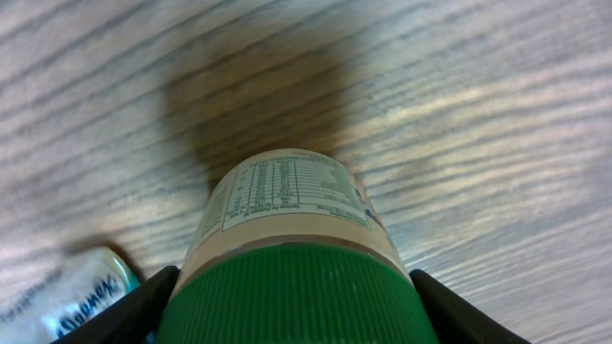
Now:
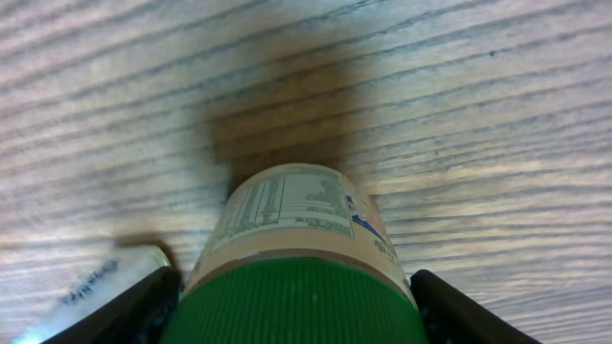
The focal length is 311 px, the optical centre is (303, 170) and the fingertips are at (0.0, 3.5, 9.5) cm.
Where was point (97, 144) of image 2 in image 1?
[12, 151]
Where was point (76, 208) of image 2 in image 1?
[11, 224]
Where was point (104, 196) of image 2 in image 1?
[37, 205]
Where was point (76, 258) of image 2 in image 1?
[29, 275]
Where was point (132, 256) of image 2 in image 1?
[79, 262]
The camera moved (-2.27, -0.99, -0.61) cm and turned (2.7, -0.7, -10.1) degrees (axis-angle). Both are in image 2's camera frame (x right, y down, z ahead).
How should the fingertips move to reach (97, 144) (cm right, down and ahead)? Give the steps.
Same point in image 1: (12, 151)
Lens distortion: small
Corrected for the turn = (12, 151) rotated by (-2.7, 0.7, 10.1) degrees = (27, 116)
Parallax in x = 27 - 97 = -70 px
Pixels from centre = 27 - 303 = -276 px
Depth = (focal length * move right - pixels from centre * move ahead) / parallax = (311 * (-2.27) - (-276) * (-0.61)) / (-70) = (-705.97 - 168.36) / (-70) = -874.33 / (-70) = 12.5 cm
Right of the camera = (x - centre x) * depth / focal length = (97 - 303) * 12.5 / 311 = -8.3 cm
Down from the camera = (y - centre y) * depth / focal length = (144 - 170) * 12.5 / 311 = -1.0 cm
Offset = (right, down, depth) - fingertips = (-8.3, -1.0, 12.5) - (0.0, 3.5, 9.5) = (-8.3, -4.5, 3.0) cm
Is that point where the fingertips would close? no
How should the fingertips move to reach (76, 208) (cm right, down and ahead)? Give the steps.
Same point in image 1: (11, 224)
Lens distortion: small
Corrected for the turn = (11, 224) rotated by (-2.7, 0.7, 10.1) degrees = (10, 187)
Parallax in x = 10 - 76 = -66 px
Pixels from centre = 10 - 303 = -293 px
Depth = (focal length * move right - pixels from centre * move ahead) / parallax = (311 * (-2.27) - (-293) * (-0.61)) / (-66) = (-705.97 - 178.73) / (-66) = -884.7 / (-66) = 13.4 cm
Right of the camera = (x - centre x) * depth / focal length = (76 - 303) * 13.4 / 311 = -9.8 cm
Down from the camera = (y - centre y) * depth / focal length = (208 - 170) * 13.4 / 311 = 1.6 cm
Offset = (right, down, depth) - fingertips = (-9.8, 1.6, 13.4) - (0.0, 3.5, 9.5) = (-9.8, -1.9, 3.9) cm
Is that point where the fingertips would close? no
